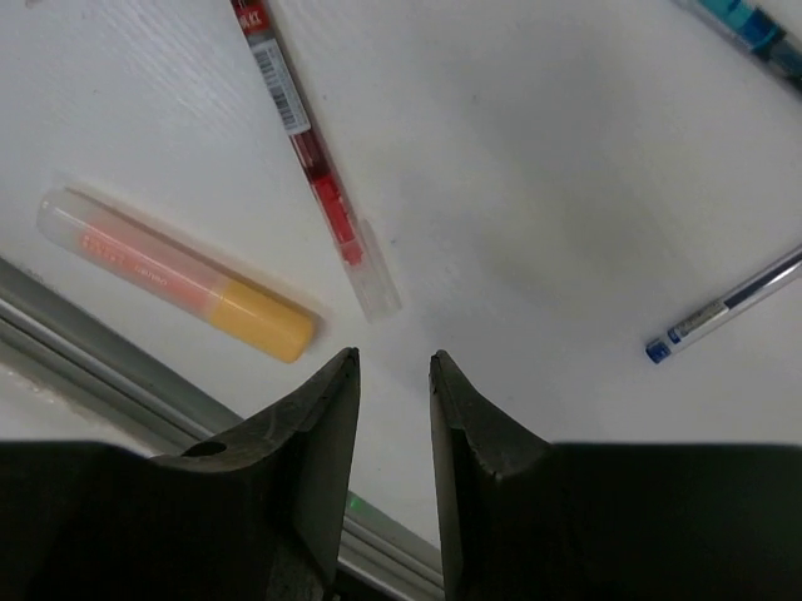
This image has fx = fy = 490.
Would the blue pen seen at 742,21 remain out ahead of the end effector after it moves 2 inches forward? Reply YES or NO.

YES

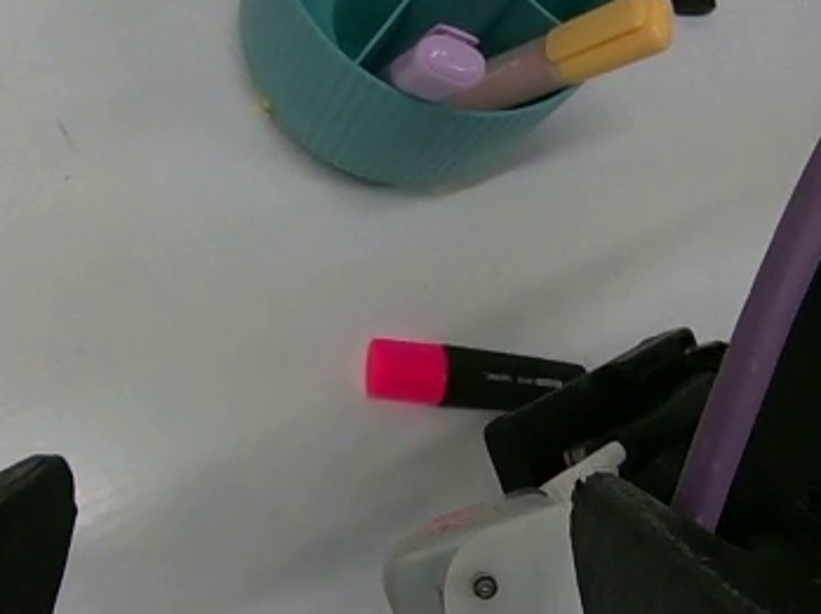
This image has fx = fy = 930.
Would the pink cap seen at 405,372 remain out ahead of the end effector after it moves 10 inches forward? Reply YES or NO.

NO

